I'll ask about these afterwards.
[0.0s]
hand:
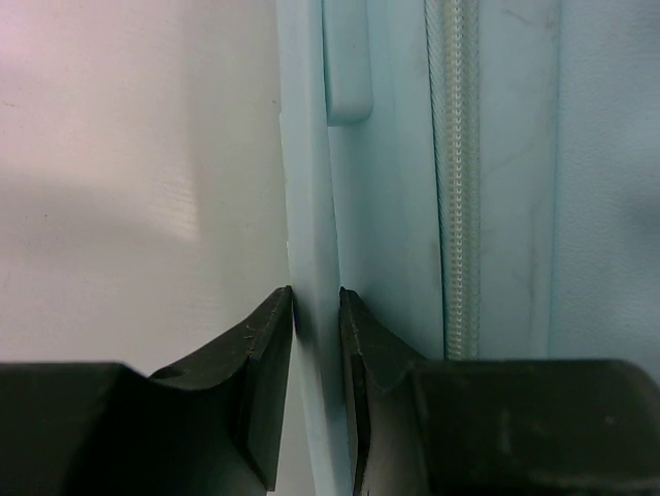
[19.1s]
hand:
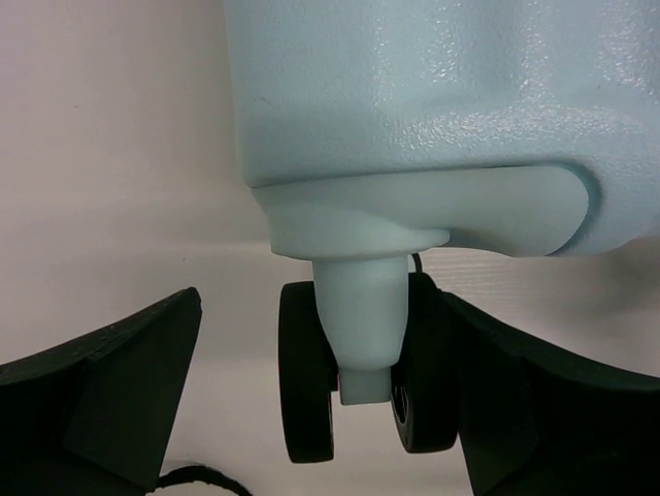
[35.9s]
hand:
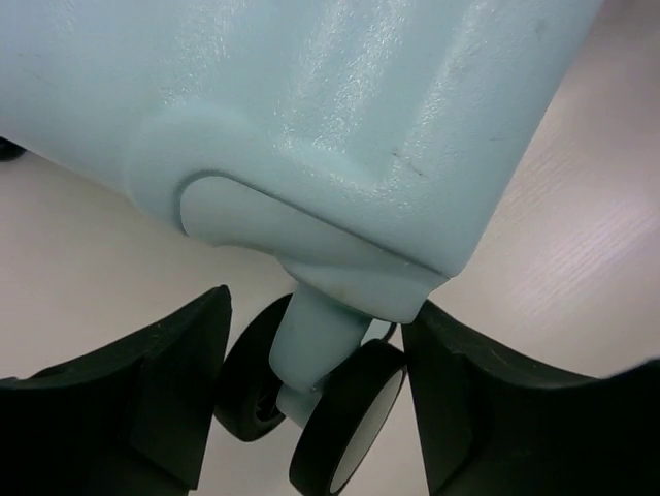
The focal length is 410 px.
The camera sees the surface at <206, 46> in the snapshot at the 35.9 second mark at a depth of 8.8 cm.
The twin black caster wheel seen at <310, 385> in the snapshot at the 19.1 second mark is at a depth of 10.4 cm.
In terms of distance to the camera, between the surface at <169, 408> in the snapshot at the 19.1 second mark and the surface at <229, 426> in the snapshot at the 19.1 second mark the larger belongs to the surface at <229, 426> in the snapshot at the 19.1 second mark.
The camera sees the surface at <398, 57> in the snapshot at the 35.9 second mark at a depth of 8.7 cm.
